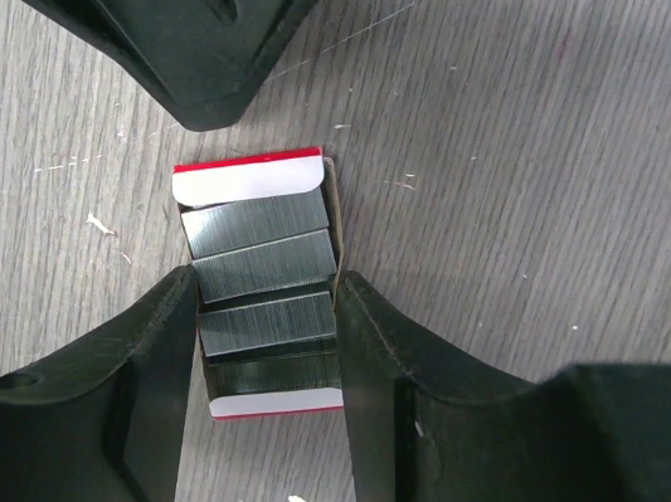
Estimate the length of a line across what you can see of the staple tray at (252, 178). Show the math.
Physical size ≈ 7.0 cm
Edges: (251, 156), (279, 412)
Size in pixels = √((279 − 251)² + (412 − 156)²) = 258 px
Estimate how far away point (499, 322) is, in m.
0.15
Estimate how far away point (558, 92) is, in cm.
13.7
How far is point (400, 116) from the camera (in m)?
0.14
